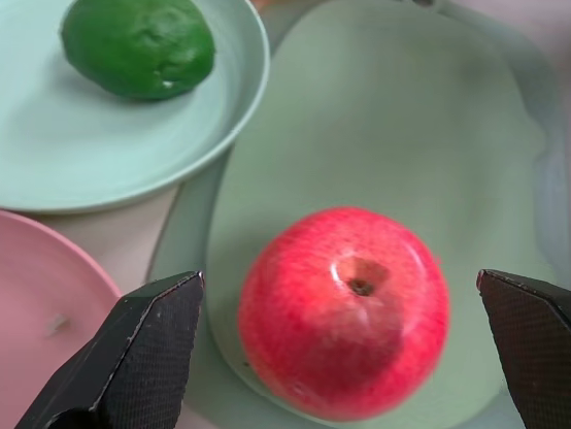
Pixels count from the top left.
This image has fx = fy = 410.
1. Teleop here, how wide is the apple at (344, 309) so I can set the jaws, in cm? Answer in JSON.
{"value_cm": 7.2}
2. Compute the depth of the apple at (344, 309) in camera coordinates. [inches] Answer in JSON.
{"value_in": 4.8}
